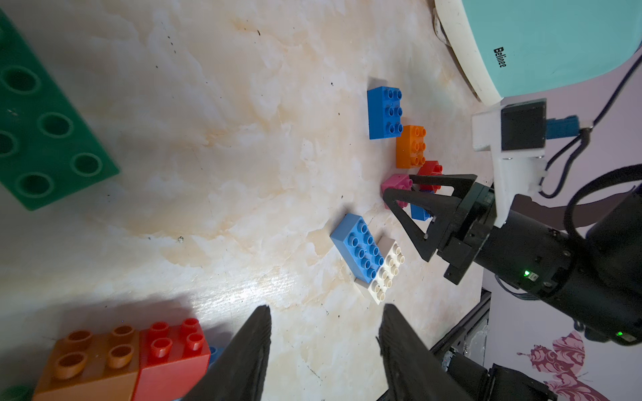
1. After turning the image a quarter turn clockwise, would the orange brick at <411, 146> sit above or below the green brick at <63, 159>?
below
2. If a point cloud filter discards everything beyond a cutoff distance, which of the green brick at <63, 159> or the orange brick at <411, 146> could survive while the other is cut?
the green brick
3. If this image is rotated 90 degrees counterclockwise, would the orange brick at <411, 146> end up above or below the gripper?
above
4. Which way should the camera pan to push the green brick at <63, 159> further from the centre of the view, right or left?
right
